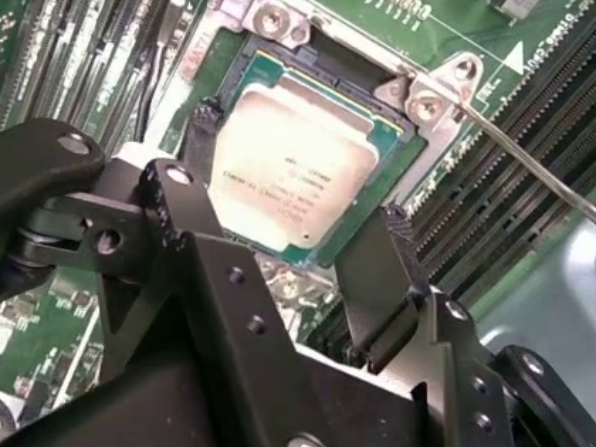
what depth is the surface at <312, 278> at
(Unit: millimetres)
From where the picture was taken, the surface at <312, 278> is about 183 millimetres away.
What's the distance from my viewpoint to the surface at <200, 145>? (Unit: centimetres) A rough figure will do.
In camera coordinates, the surface at <200, 145> has a depth of 14 centimetres.
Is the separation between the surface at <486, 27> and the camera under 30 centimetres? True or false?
True
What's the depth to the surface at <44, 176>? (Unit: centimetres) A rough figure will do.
In this image, the depth of the surface at <44, 176> is roughly 9 centimetres.
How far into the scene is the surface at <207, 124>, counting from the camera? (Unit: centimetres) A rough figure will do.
The surface at <207, 124> is at a depth of 15 centimetres.
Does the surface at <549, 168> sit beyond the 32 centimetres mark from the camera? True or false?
False
